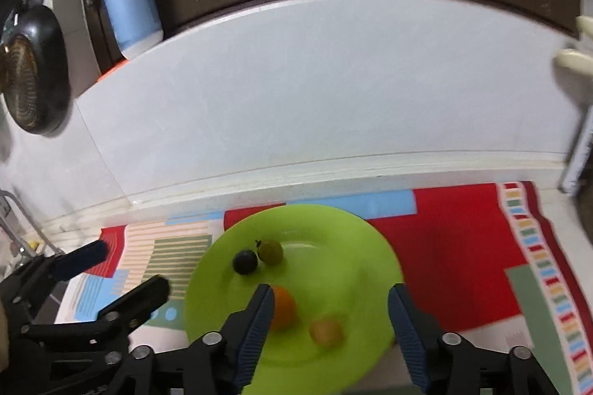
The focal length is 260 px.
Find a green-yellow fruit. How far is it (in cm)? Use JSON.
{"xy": [270, 252], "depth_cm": 25.3}
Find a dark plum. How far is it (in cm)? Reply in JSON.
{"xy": [244, 261], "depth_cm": 24.5}
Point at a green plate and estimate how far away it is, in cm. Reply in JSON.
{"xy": [348, 250], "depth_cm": 25.8}
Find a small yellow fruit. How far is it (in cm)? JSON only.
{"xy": [326, 332], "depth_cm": 18.9}
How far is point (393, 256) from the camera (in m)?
0.237
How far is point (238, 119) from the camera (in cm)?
24.8
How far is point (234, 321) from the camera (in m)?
0.087
